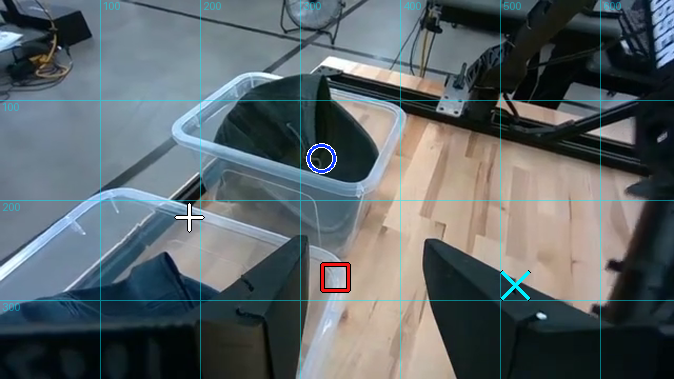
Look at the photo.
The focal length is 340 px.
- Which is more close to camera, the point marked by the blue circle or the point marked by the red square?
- the point marked by the red square
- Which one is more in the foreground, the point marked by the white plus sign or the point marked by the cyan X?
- the point marked by the cyan X
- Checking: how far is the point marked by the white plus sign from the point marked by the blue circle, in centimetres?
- around 20.4 centimeters
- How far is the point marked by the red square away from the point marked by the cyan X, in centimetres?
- around 25.5 centimeters
